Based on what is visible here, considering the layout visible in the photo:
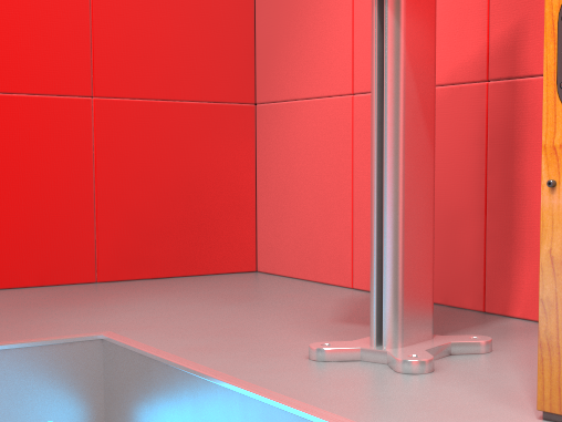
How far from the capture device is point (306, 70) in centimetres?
270

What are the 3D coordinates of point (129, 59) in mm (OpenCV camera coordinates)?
(-409, -412, 2738)

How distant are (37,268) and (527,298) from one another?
1307mm

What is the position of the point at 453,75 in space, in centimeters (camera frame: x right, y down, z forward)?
(38, -30, 218)

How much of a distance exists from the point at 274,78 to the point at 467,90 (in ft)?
2.71

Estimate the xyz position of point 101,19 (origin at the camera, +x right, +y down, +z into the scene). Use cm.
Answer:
(-48, -51, 269)

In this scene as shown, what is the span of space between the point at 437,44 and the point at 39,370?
3.67 feet

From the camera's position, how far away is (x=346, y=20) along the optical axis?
2530mm

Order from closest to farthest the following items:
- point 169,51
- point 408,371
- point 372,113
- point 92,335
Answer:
point 408,371
point 372,113
point 92,335
point 169,51

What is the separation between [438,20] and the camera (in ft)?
7.29

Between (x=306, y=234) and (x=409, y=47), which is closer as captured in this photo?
(x=409, y=47)

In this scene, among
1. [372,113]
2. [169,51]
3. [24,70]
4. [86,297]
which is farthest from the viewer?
[169,51]

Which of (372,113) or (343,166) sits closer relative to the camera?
(372,113)

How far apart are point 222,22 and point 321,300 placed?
0.97 metres

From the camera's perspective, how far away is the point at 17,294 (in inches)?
98.2

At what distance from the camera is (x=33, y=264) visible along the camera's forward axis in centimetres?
262

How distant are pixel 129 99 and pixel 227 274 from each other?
22.8 inches

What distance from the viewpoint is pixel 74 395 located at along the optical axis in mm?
1851

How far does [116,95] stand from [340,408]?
1.63 metres

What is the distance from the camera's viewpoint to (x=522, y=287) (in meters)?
2.01

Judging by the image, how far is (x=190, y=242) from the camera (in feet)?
9.35

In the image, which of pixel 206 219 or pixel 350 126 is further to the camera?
pixel 206 219

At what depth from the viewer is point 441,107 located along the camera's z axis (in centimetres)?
222
